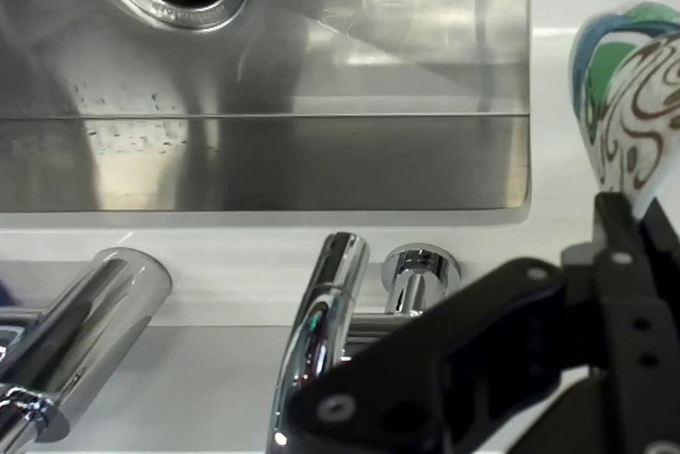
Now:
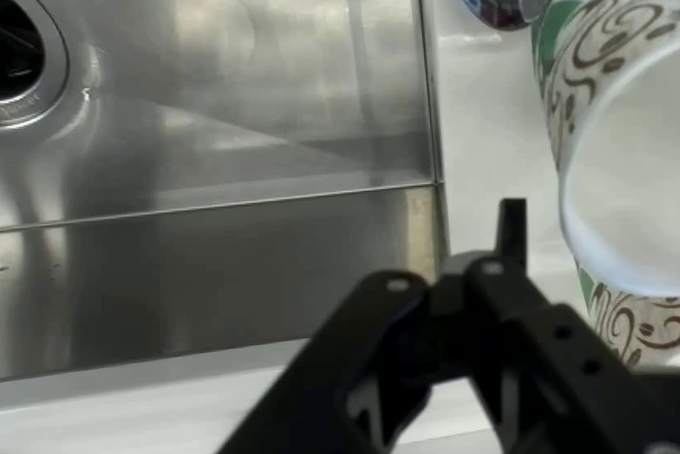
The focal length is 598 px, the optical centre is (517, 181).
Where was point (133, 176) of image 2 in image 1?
[283, 82]
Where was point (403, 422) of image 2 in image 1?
on the gripper
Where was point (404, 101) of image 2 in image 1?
[513, 34]
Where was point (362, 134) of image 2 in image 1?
[474, 61]
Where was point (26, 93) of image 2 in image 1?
[216, 4]
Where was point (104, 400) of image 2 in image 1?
[250, 233]
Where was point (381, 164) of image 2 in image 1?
[488, 91]
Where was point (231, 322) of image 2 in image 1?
[349, 196]
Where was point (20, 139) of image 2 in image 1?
[205, 41]
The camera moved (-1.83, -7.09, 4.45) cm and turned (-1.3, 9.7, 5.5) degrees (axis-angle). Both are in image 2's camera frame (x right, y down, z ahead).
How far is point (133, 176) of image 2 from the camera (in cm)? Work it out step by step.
Match in image 1: (283, 82)
Lens distortion: small
Without the rotation = (283, 82) rotated by (1.3, -9.7, -5.5) degrees = (145, 89)
Disparity in y = 89 - 176 = -87 px
Pixels from centre = 89 - 181 = -92 px
Depth = (focal length * move down - pixels from centre * move ahead) / disparity = (598 * (-7.09) - (-92) * 4.45) / (-87) = (-4239.82 - (-409.4)) / (-87) = -3830.42 / (-87) = 44.0 cm
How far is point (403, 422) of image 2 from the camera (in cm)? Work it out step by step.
Match in image 1: it moves with the camera, so can't triangulate
Estimated depth: about 11.3 cm
